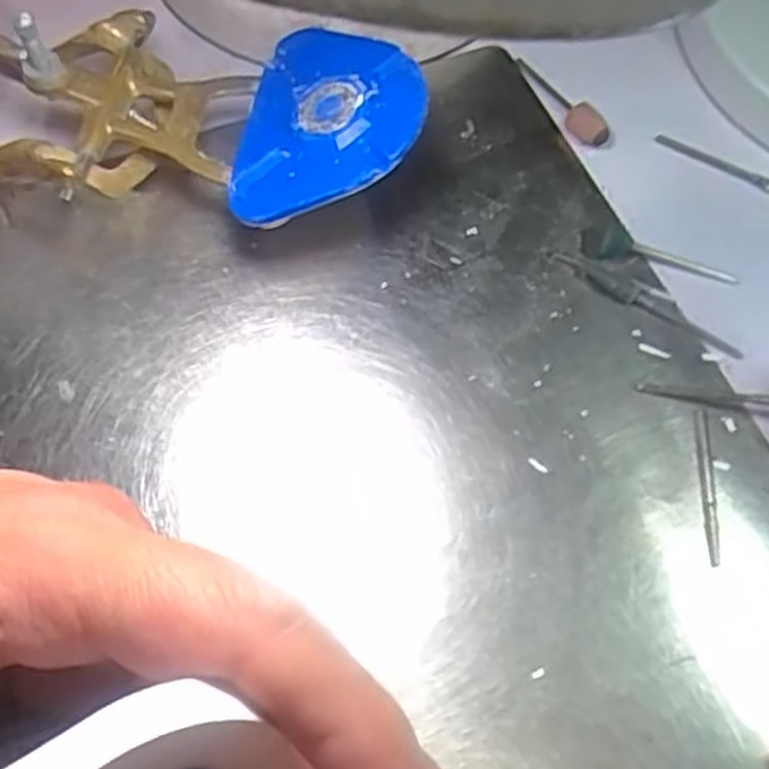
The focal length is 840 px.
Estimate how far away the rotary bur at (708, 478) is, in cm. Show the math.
Edge pixels: (701, 409), (715, 568)
Actual span ≈ 4.3 cm
Apparent span = √((715 − 701)² + (568 − 409)²) = 160 px
Depth = focal length × actual span ÷ apparent span = 840 × 4.3 ÷ 160 = 22.6 cm
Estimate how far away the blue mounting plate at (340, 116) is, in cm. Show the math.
Edge pixels: (243, 128), (423, 128)
Actual span ≈ 4.9 cm
Apparent span = 423 − 243 = 180 px
Depth = focal length × actual span ÷ apparent span = 840 × 4.9 ÷ 180 = 22.9 cm
